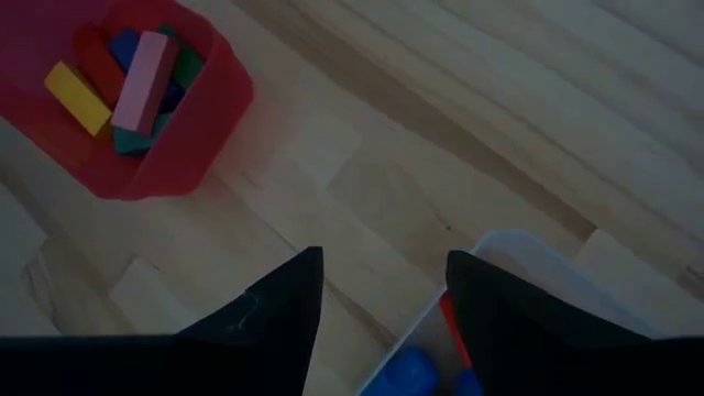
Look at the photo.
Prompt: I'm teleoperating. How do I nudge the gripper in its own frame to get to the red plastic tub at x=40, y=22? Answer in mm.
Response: 258 millimetres to the left, 88 millimetres up, 212 millimetres forward.

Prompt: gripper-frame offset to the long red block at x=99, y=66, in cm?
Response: 21.9 centimetres to the left, 5.6 centimetres up, 21.1 centimetres forward.

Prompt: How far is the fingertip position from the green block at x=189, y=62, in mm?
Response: 245 millimetres.

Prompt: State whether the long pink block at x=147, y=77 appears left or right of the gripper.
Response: Left.

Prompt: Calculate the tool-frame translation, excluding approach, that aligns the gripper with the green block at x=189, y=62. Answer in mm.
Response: 137 millimetres to the left, 59 millimetres up.

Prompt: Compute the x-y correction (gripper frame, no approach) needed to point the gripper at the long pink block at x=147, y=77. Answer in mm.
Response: 163 millimetres to the left, 49 millimetres up.

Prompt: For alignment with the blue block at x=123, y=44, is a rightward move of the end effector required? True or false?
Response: False.

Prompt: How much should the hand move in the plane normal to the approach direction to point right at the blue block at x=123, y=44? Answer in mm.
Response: 197 millimetres to the left, 73 millimetres up.

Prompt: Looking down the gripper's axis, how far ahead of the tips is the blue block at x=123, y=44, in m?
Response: 0.213 metres.

